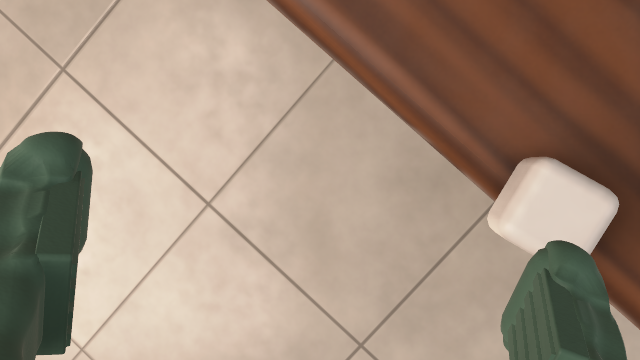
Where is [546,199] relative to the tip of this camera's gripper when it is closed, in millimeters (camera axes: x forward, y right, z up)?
(59, 79, 8)

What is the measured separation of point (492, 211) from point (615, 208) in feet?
0.138

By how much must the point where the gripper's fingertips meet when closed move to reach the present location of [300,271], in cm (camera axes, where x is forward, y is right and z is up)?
(89.9, -3.4, -15.2)

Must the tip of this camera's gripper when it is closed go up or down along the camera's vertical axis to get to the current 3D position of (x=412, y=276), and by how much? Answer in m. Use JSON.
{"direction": "down", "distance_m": 0.157}

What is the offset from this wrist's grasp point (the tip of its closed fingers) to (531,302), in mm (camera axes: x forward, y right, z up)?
(-8, 49, -13)

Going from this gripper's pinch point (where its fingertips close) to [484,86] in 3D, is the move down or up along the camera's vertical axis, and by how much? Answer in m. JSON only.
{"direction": "up", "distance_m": 0.052}

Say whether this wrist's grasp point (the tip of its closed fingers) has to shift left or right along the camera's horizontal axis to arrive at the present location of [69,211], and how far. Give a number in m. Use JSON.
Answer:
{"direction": "left", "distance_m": 0.043}

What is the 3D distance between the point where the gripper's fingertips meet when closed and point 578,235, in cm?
10.7

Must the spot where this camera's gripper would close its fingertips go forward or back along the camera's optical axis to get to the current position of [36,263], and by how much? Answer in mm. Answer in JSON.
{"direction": "back", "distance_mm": 46}

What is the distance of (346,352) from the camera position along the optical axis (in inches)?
40.47

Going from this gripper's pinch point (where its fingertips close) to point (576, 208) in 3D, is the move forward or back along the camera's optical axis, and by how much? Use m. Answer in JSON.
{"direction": "forward", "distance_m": 0.058}

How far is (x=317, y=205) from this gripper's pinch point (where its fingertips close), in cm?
89.1

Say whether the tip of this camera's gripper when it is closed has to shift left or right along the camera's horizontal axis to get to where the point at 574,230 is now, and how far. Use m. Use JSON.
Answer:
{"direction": "right", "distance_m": 0.088}

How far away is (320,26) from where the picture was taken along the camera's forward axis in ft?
0.784

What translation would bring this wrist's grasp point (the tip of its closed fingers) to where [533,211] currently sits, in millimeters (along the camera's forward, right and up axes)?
(60, 75, 3)

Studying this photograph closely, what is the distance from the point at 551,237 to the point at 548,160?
26 millimetres

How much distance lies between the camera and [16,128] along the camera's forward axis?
1094 millimetres

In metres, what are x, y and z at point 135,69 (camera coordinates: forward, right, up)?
(1.060, -0.344, 0.206)

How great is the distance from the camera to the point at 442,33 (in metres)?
0.229

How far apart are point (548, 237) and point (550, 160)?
0.087 feet
